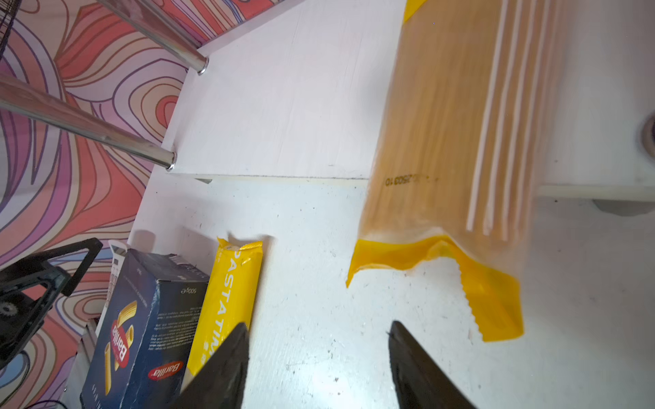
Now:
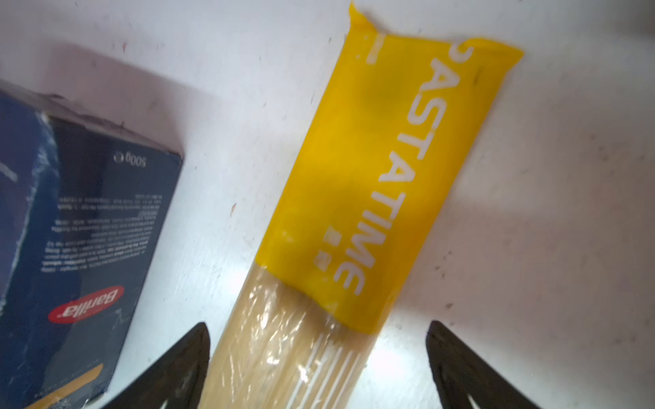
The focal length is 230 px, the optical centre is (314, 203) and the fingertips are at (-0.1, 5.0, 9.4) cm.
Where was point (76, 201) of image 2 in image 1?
[164, 314]
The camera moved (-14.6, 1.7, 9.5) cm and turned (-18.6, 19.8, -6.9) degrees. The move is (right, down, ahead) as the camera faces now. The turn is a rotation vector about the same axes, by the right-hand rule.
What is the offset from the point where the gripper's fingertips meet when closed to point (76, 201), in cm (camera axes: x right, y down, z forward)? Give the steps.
Match in image 1: (164, 314)
Lens distortion: small
With the camera's turn undone = (164, 314) rotated by (18.6, -19.8, 6.9) degrees = (26, 227)
Parallax in x = 26 - 76 = -50 px
Pixels from centre = 26 - 314 = -288 px
Depth = (focal length · move right - pixels from centre · move ahead) / parallax = (230 · (-14.6) - (-288) · 9.5) / (-50) = (-3358 - (-2736)) / (-50) = -622 / (-50) = 12.4 cm
Right of the camera = (x - centre x) · depth / focal length = (76 - 314) · 12.4 / 230 = -12.8 cm
Down from the camera = (y - centre y) · depth / focal length = (201 - 203) · 12.4 / 230 = -0.1 cm
From the fingertips = (right, down, depth) - fingertips = (-12.8, -0.1, 12.4) - (-0.1, 5.0, 9.4) = (-12.7, -5.1, 3.0) cm
Between the fingers? no
